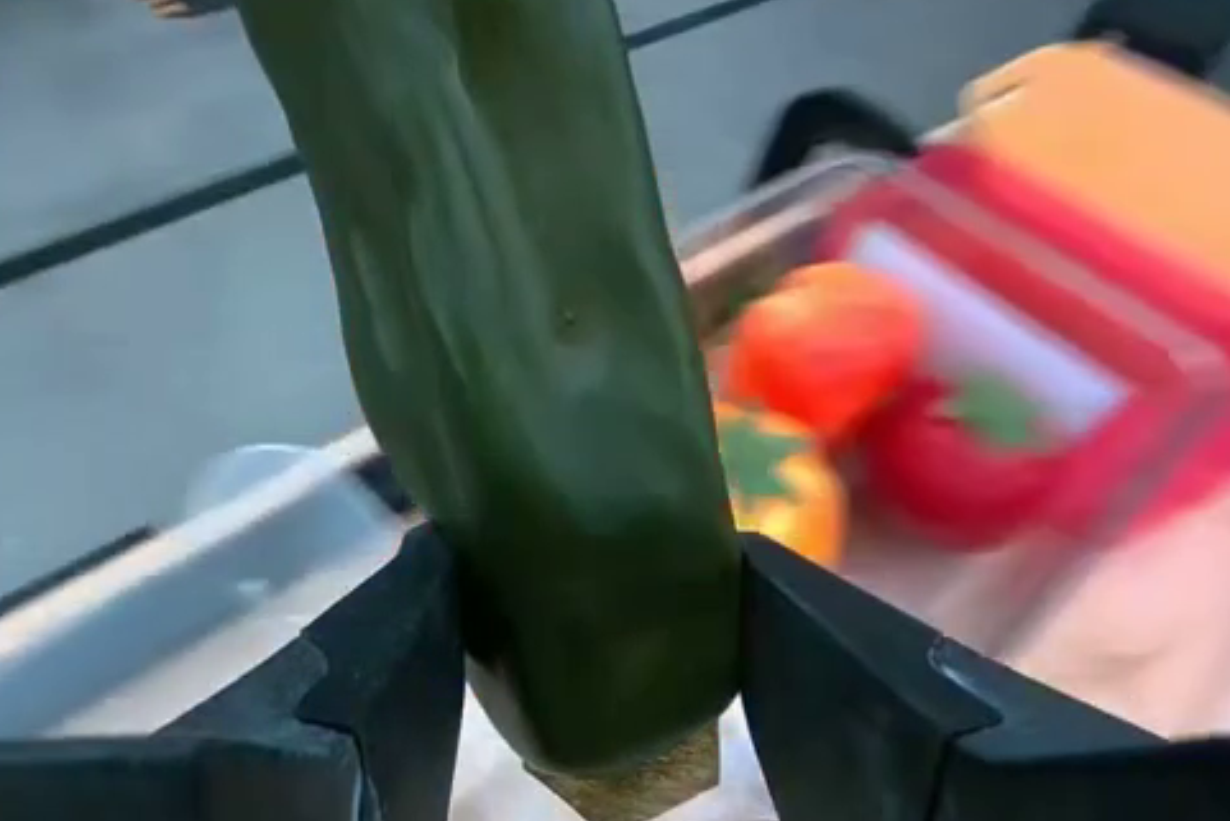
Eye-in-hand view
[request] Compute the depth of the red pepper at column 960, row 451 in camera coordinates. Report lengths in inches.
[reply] 11.3 in
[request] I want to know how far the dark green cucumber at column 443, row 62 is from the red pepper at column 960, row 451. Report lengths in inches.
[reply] 10.5 in
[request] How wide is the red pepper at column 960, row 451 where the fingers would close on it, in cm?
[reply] 6.6 cm
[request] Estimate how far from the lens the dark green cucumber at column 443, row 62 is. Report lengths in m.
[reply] 0.078 m
